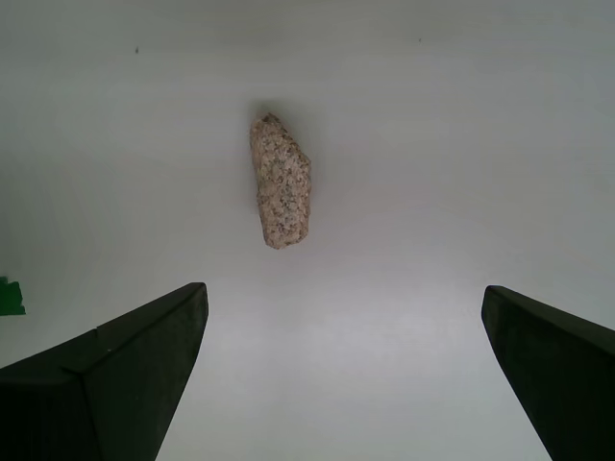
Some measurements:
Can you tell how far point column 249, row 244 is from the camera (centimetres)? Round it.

23 centimetres

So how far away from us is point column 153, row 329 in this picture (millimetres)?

78 millimetres

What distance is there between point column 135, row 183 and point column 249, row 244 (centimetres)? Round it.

7 centimetres

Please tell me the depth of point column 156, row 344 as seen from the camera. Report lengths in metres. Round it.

0.08 metres

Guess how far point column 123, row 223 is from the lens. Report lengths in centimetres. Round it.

22 centimetres

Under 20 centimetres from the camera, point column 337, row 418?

No

